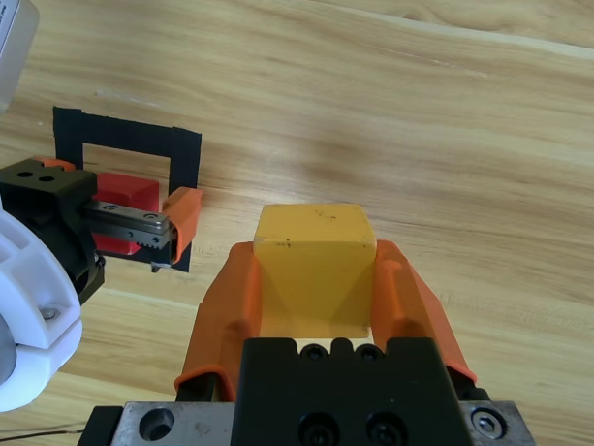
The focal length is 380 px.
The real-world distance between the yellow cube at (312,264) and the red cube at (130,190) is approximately 14.2 centimeters.
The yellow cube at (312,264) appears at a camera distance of 13.4 centimeters.
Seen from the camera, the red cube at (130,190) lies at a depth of 22.5 centimeters.
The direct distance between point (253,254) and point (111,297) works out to 21.2 centimeters.
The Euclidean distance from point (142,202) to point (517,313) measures 27.0 centimeters.
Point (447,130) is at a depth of 23.9 centimeters.
